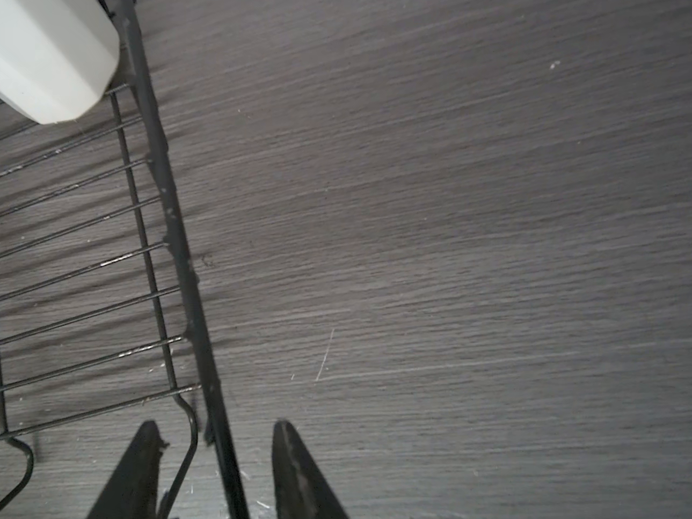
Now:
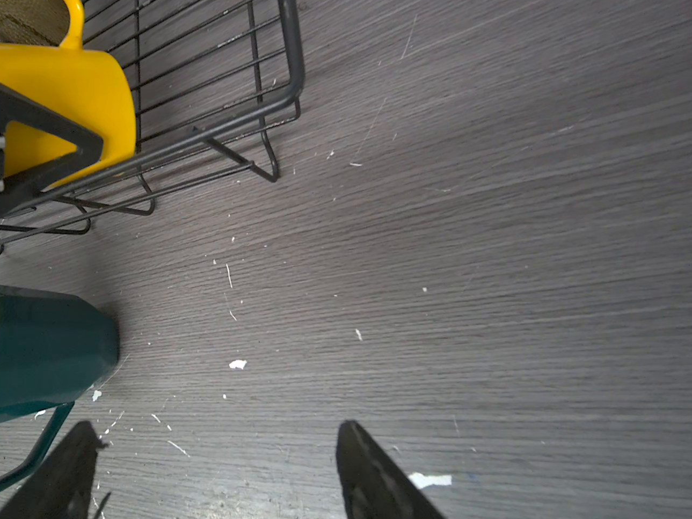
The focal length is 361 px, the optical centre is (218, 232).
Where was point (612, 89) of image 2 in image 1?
[516, 503]
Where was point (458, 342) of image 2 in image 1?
out of view
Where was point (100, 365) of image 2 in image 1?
out of view
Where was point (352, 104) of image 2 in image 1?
[261, 421]
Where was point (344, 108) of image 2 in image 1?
[252, 424]
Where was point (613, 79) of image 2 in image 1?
[518, 491]
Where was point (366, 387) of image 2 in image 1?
out of view
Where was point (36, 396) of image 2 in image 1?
out of view
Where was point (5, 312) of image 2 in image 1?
out of view
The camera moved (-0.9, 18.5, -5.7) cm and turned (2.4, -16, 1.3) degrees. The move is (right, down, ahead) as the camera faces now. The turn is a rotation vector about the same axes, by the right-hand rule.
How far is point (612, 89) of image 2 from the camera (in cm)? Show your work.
In image 1: (516, 503)
Lens distortion: small, but non-square pixels can throw off triangulation
Depth by eye ≈ 17.4 cm
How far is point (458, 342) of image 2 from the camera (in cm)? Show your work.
In image 1: out of view, so can't triangulate
Depth by eye ≈ 18.6 cm
